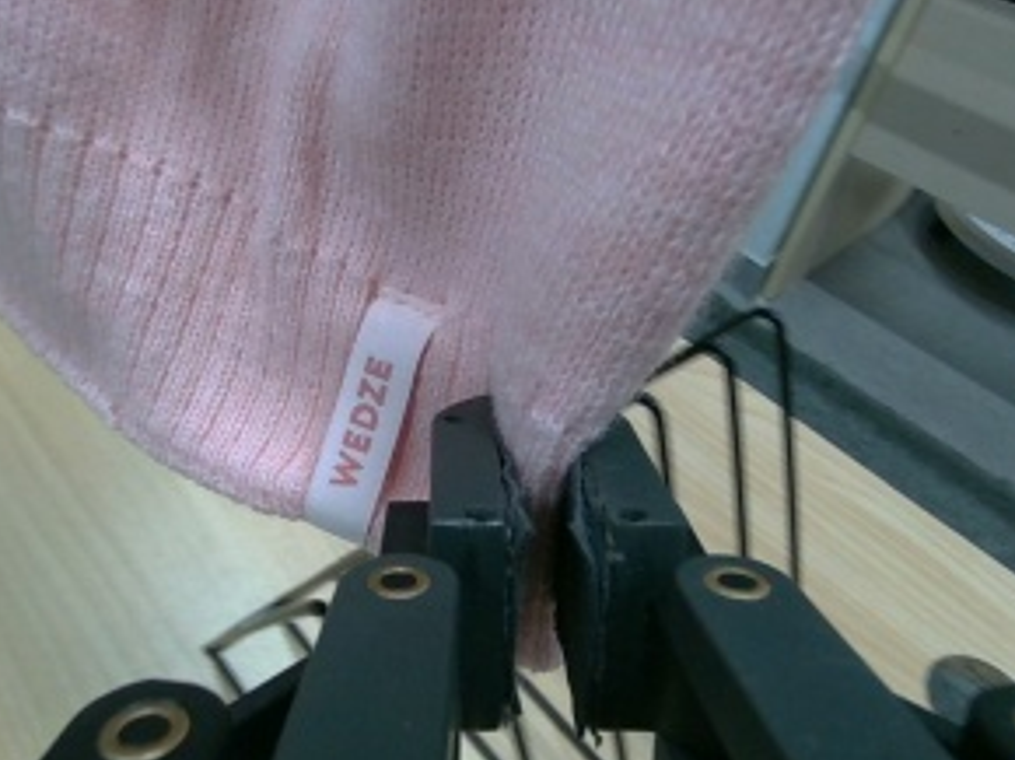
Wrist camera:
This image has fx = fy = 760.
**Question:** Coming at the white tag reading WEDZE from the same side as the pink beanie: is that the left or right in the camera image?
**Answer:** left

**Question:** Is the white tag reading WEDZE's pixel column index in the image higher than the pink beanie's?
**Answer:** yes

